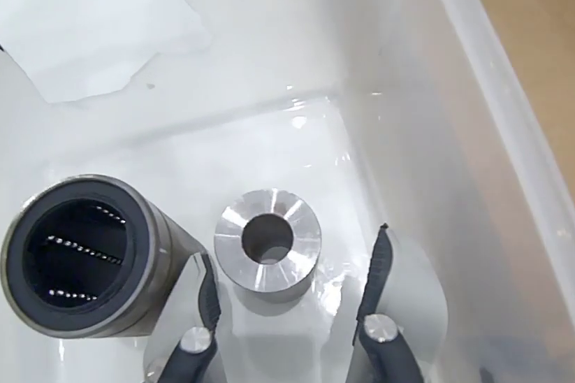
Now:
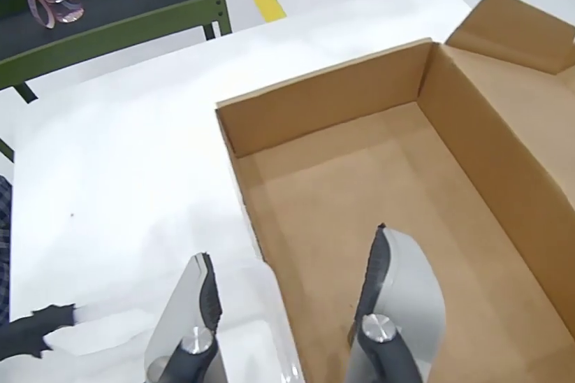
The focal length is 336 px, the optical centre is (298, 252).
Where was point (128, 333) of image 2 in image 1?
[130, 53]
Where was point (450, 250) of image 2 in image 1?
out of view
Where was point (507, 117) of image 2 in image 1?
out of view
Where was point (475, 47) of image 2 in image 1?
out of view
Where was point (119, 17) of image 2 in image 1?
out of view
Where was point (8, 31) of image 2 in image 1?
out of view
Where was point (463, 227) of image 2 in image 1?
out of view
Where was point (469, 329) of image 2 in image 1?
out of view
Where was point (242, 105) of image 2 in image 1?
out of view
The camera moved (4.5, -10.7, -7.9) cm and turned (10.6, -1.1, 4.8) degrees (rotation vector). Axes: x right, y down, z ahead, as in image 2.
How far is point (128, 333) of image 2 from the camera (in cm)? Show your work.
Match in image 1: (130, 53)
Lens distortion: too large to triangulate
Estimated depth ~ 23.0 cm
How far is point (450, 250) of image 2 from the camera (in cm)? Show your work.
Match in image 1: out of view, so can't triangulate
Estimated depth ~ 28.3 cm
